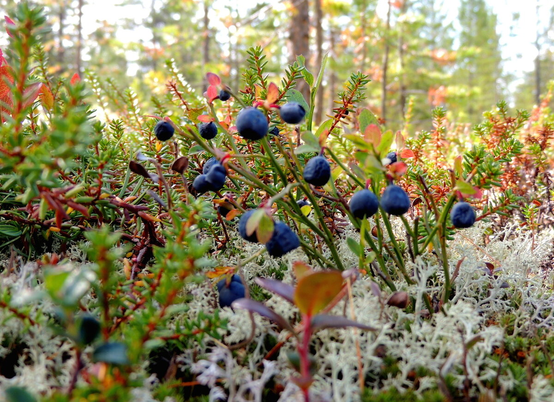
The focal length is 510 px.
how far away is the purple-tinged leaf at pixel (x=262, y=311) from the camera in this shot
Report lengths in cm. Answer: 11.9
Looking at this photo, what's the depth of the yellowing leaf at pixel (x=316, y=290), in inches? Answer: 4.4
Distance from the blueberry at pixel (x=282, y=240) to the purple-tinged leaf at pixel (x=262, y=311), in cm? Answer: 2.5
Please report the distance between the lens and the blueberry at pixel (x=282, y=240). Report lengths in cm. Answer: 13.8
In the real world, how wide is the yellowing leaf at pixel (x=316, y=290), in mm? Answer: 8
